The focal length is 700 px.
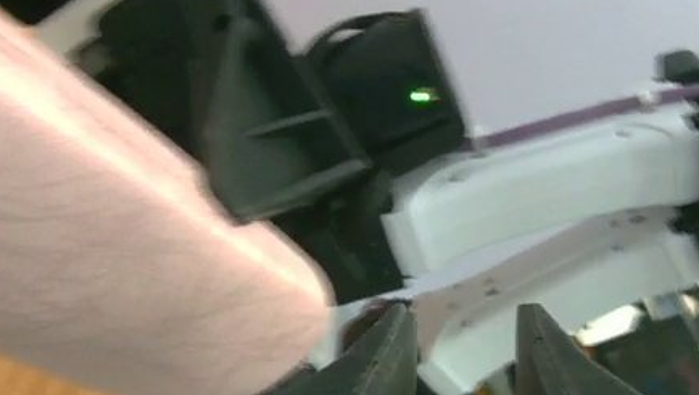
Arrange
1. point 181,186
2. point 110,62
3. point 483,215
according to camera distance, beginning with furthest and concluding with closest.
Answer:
point 483,215
point 110,62
point 181,186

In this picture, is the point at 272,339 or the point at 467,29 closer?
the point at 272,339

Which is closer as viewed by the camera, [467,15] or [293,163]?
[293,163]

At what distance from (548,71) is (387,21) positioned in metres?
0.40

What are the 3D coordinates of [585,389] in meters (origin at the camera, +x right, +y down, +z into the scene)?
(0.032, 0.026, 0.089)

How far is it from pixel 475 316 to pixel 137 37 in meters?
0.27

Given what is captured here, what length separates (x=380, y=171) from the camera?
36.0 centimetres

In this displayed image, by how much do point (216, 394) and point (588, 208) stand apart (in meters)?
0.24

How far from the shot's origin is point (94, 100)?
0.522ft

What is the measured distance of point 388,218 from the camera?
0.37 meters

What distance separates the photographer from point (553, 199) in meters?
0.37

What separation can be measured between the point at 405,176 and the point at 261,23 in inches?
5.83

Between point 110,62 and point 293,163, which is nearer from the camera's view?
point 293,163

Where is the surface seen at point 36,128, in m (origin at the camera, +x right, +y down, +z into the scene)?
(-0.061, -0.013, 0.149)

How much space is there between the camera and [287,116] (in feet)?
0.83

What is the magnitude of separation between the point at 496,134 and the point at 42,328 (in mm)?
272

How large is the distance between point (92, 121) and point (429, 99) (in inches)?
7.97

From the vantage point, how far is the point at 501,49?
0.68 m

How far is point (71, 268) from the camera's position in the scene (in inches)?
6.57

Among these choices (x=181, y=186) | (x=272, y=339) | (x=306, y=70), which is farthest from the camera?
(x=306, y=70)

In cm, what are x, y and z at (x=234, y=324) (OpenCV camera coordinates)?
(-3.0, 3.4, 19.2)

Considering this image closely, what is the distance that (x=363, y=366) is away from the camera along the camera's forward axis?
0.338 ft

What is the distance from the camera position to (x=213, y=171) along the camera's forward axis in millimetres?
187
